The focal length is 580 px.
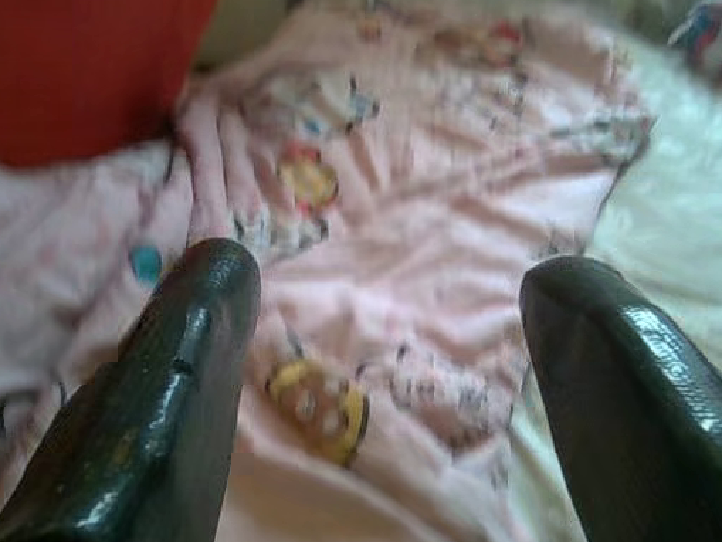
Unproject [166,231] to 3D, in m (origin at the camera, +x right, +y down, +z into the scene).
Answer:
(-0.159, -0.032, 0.463)

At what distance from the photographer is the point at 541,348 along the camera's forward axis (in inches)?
3.88

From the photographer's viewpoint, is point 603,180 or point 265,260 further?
point 603,180

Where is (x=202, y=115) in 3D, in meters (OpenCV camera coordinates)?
(-0.209, -0.203, 0.736)

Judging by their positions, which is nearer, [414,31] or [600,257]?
[600,257]

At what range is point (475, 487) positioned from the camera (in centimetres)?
33.5

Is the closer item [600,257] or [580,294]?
[580,294]

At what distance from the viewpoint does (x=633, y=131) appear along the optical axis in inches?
31.39

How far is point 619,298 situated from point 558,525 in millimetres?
385

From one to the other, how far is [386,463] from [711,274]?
0.501 metres

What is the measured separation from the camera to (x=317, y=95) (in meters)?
0.799

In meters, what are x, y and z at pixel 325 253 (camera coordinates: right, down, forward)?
(-0.033, -0.016, 0.524)

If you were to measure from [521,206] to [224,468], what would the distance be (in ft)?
1.895

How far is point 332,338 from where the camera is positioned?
15.74 inches

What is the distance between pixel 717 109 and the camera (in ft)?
3.216

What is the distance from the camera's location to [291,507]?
1.071ft

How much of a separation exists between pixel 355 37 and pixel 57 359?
79.8 cm

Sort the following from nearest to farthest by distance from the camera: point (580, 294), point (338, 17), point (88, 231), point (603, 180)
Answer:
point (580, 294), point (88, 231), point (603, 180), point (338, 17)

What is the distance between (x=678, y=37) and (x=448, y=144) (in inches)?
28.26

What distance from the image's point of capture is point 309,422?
35.1 cm

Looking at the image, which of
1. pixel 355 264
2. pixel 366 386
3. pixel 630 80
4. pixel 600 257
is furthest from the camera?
pixel 630 80

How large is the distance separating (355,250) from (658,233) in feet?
1.306

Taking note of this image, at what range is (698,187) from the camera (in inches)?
30.90
